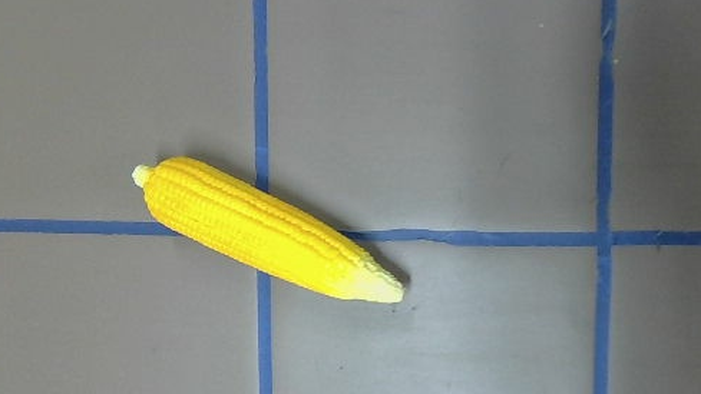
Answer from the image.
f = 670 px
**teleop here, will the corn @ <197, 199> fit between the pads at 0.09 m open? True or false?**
True

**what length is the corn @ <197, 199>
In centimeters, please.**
I'd put the corn @ <197, 199> at 19.7 cm.

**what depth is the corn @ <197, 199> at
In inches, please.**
Roughly 16.6 in.

